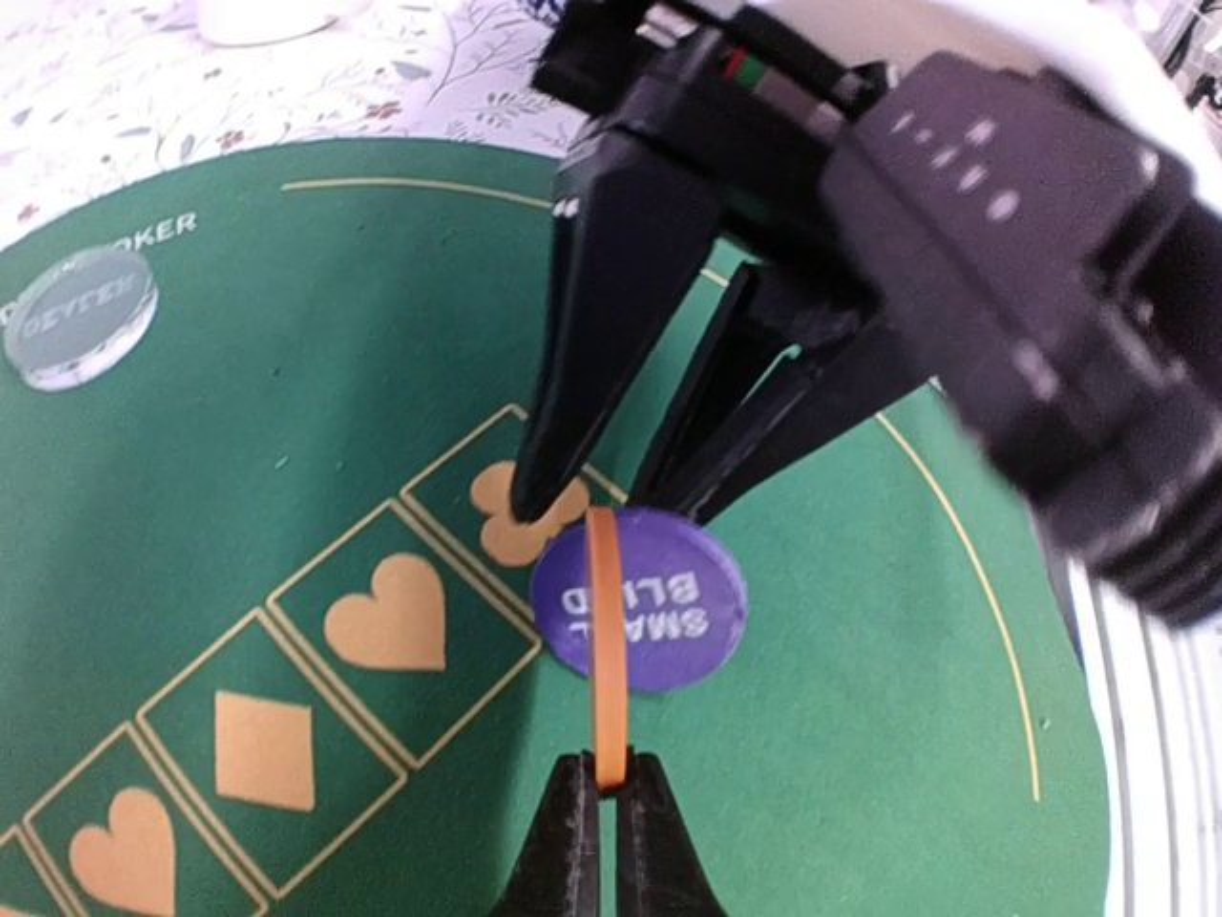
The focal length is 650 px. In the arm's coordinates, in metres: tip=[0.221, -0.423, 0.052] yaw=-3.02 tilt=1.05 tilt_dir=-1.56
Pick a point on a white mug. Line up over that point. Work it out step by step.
White mug: at (231, 23)
Where the gripper would land: (571, 798)
Error right in the image: about -0.221 m
Error up in the image: about 0.362 m
Image right, in the arm's axes = (cos(yaw), sin(yaw)) = (cos(-3.02), sin(-3.02)) = (-0.993, -0.121)
Image up, in the arm's axes = (-sin(yaw), cos(yaw)) = (0.121, -0.993)
Move = error right * image right + error up * image up = -0.221 * (-0.993, -0.121) + 0.362 * (0.121, -0.993) = (0.263, -0.333) m
New position = tip + move = (0.221, -0.423) + (0.263, -0.333) = (0.484, -0.756) m
Length of the move = sqrt(0.263^2 + (-0.333)^2) = 0.424 m
Lined up before moving (within 0.02 m)? 0.424 >= 0.02, so no
